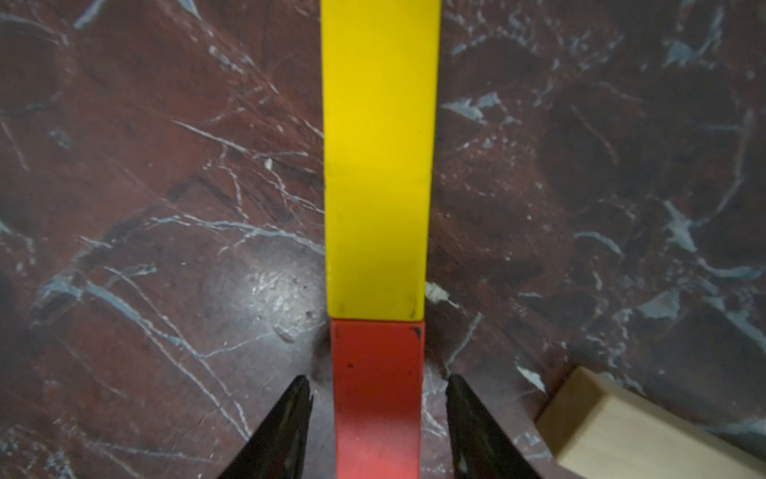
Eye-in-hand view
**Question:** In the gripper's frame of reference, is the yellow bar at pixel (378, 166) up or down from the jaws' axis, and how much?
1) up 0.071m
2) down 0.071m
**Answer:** 1

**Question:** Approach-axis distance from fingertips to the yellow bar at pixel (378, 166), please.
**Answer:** 0.011m.

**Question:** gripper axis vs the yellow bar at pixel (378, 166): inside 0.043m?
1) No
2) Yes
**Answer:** 1

